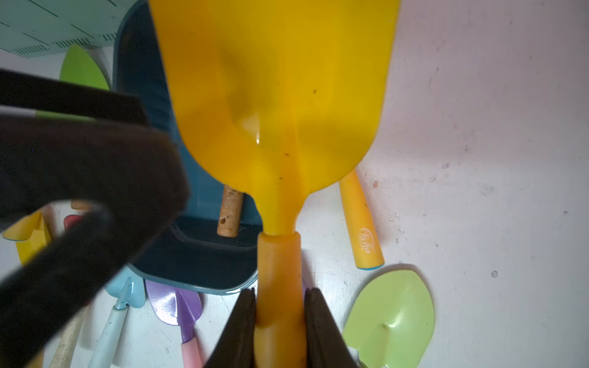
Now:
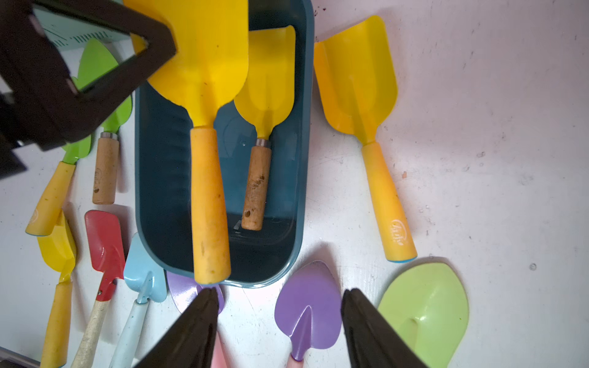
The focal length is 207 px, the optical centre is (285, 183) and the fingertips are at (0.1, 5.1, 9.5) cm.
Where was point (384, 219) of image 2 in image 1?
[353, 227]
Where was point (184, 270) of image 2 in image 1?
[158, 277]
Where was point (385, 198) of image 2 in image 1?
[354, 207]
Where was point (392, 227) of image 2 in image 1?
[360, 235]
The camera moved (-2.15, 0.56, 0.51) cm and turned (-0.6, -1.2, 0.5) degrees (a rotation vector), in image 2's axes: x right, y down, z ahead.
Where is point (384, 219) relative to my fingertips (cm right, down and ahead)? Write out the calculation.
In image 1: (353, 227)
Lens distortion: small
With the camera's turn undone = (353, 227) rotated by (0.6, 1.2, -0.5) degrees = (358, 224)
Parallax in x = 358 - 384 = -26 px
Pixels from centre = 358 - 285 = 73 px
Depth = (focal length * move right - pixels from centre * move ahead) / parallax = (207 * (-2.15) - 73 * 0.51) / (-26) = (-445.05 - 37.23) / (-26) = -482.28 / (-26) = 18.5 cm
Right of the camera: about 8.9 cm
Down from the camera: about 3.0 cm
From the fingertips = (right, down, depth) - fingertips = (8.9, 3.0, 18.5) - (0.1, 5.1, 9.5) = (8.8, -2.1, 9.0) cm
Would closing now pinch that exact spot? no
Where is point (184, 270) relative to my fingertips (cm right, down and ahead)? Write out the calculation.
In image 1: (158, 277)
Lens distortion: small
With the camera's turn undone = (158, 277) rotated by (0.6, 1.2, -0.5) degrees = (165, 274)
Parallax in x = 165 - 184 = -19 px
Pixels from centre = 165 - 285 = -120 px
Depth = (focal length * move right - pixels from centre * move ahead) / parallax = (207 * (-2.15) - (-120) * 0.51) / (-19) = (-445.05 - (-61.2)) / (-19) = -383.85 / (-19) = 20.2 cm
Right of the camera: about -9.8 cm
Down from the camera: about 7.9 cm
From the fingertips = (right, down, depth) - fingertips = (-9.8, 7.9, 20.2) - (0.1, 5.1, 9.5) = (-9.9, 2.8, 10.7) cm
Would closing now pinch that exact spot? no
